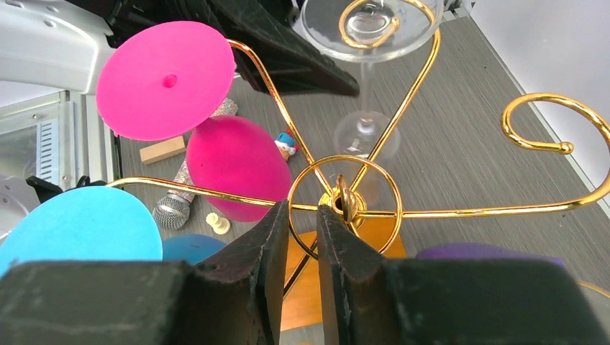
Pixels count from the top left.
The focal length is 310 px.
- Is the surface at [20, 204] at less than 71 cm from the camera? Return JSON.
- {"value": true}
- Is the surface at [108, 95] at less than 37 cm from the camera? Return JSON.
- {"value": true}
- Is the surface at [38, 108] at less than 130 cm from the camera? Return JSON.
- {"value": true}
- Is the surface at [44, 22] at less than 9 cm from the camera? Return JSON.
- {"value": false}
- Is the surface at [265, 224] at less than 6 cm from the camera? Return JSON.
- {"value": false}
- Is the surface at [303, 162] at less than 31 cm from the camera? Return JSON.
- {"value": false}
